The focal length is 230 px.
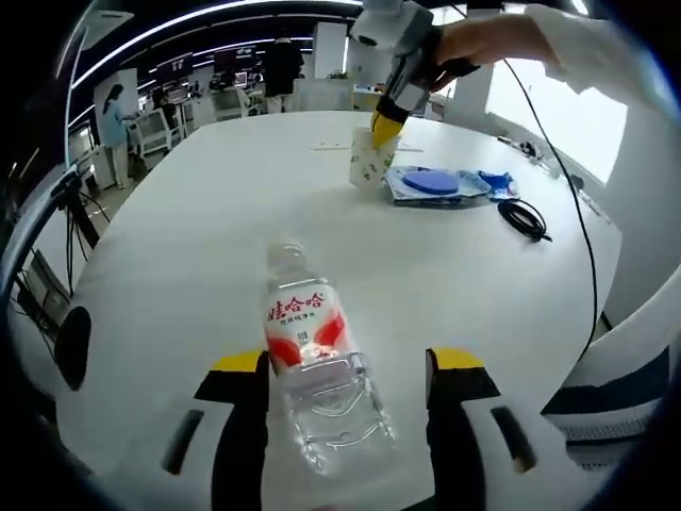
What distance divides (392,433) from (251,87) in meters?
3.812

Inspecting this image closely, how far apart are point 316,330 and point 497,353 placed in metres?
0.167

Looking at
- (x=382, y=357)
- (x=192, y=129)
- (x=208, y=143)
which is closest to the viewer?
(x=382, y=357)

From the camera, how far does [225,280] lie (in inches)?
7.65

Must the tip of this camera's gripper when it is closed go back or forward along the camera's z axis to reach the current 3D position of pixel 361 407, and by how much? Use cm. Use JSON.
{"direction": "back", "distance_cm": 3.5}

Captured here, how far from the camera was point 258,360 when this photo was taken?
0.092m

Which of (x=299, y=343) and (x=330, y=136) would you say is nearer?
(x=299, y=343)

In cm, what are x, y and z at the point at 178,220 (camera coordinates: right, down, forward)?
(-24.5, -4.6, 25.4)

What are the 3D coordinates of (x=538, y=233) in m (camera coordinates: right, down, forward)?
(0.338, -0.034, 0.289)

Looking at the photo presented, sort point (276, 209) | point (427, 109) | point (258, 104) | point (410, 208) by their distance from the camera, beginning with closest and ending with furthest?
point (276, 209) < point (410, 208) < point (258, 104) < point (427, 109)

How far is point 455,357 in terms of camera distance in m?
0.092

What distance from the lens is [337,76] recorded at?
9.142 ft

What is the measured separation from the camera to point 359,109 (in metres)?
3.241

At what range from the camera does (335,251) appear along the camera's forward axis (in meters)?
0.235

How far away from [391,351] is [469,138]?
105.5 cm

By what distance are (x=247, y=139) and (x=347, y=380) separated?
628 mm

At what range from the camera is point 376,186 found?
304 mm

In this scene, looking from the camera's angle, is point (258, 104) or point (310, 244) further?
point (258, 104)

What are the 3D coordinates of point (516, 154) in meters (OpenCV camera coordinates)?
(0.930, -0.539, 0.888)

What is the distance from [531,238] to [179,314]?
1.656 feet

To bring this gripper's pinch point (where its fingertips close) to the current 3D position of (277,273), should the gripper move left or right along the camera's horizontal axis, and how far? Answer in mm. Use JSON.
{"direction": "left", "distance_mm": 50}

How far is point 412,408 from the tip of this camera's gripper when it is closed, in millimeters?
77

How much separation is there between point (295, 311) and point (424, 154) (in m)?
0.530

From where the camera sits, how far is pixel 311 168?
383mm

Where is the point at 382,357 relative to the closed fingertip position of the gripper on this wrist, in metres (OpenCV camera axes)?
(0.029, 0.029, 0.033)

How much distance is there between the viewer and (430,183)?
34.5 centimetres

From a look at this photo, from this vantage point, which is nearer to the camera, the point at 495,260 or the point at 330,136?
the point at 495,260
